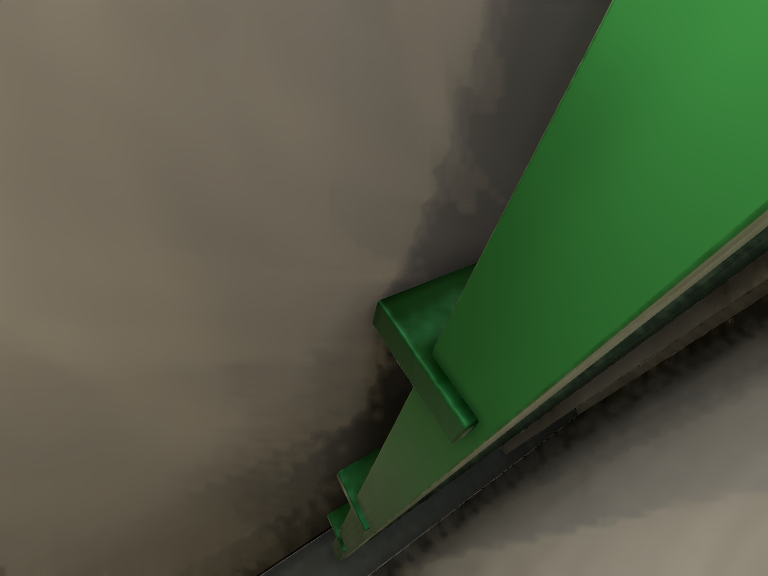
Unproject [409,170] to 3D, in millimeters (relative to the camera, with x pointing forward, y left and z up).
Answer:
(172, -12, 56)

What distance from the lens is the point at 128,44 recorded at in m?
0.088

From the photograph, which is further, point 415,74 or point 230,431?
point 230,431

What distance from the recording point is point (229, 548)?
0.617 metres

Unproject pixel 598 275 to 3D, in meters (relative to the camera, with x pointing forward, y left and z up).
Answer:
(0.117, -0.070, 0.004)

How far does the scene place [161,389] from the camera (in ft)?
0.639

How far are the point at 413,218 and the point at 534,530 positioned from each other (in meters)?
0.390

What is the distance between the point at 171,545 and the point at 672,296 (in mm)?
547

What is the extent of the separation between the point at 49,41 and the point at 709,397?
1.965 ft

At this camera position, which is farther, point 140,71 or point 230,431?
point 230,431

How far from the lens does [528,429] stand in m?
1.479

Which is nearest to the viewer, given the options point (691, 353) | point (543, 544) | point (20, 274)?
point (20, 274)

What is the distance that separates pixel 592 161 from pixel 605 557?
25.2 cm

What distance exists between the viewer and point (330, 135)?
136 mm

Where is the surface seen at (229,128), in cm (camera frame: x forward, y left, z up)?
(11.5, 5.0, 5.1)

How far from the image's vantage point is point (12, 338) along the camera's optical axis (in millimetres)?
128

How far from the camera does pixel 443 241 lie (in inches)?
9.37

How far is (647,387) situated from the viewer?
935mm

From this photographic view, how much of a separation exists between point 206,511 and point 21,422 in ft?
0.997

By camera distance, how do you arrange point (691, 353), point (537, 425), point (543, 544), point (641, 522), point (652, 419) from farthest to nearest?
point (537, 425) > point (691, 353) > point (652, 419) > point (543, 544) > point (641, 522)

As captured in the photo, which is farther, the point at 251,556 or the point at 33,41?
the point at 251,556

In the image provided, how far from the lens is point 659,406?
578mm

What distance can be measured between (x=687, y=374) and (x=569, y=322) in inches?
30.54
